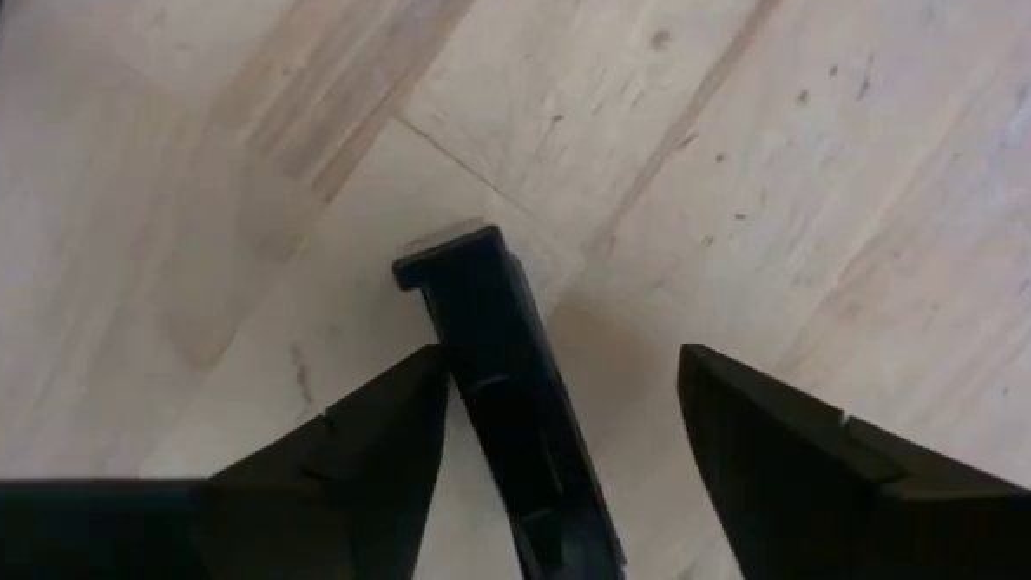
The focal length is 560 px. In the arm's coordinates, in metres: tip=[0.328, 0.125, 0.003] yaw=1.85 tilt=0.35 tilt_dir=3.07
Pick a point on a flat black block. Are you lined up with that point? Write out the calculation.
Flat black block: at (514, 426)
Spot straight below the gripper: (561, 365)
Error right in the image ≈ -0.011 m
Error up in the image ≈ -0.009 m
Image right, in the arm's axes = (cos(yaw), sin(yaw)) = (cos(1.85), sin(1.85)) = (-0.276, 0.961)
Image up, in the arm's axes = (-sin(yaw), cos(yaw)) = (-0.961, -0.276)
Move = error right × image right + error up × image up = -0.011 × (-0.276, 0.961) + (-0.009) × (-0.961, -0.276) = (0.012, -0.008) m
Goal = tip + move = (0.328, 0.125) + (0.012, -0.008) = (0.340, 0.117) m
Distance to move = √(0.012² + (-0.008)²) = 0.014 m
Lined up (within 0.02 m)? 0.014 < 0.02, so yes
